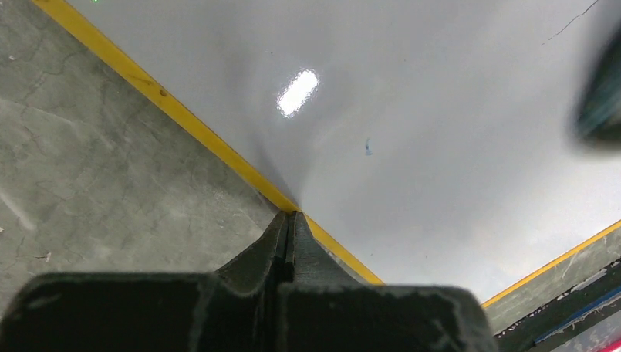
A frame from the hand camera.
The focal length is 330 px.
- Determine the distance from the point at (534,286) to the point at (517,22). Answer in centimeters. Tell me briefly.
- Straight line: 24.1 centimeters.
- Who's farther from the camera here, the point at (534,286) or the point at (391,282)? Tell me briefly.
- Farther: the point at (534,286)
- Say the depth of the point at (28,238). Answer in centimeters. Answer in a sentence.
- It's about 12.6 centimeters away.
